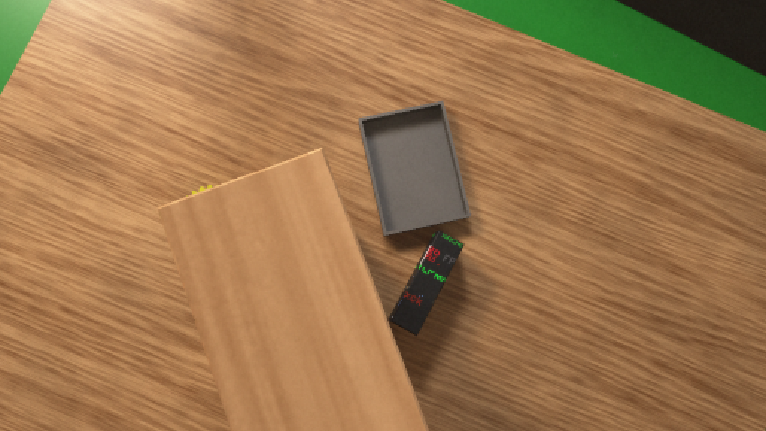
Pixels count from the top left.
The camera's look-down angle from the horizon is 84°.
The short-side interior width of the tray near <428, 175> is 5.1cm.
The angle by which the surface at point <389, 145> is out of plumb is 90°.
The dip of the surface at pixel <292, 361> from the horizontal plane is 0°.
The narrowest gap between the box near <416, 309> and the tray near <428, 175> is 0.5cm.
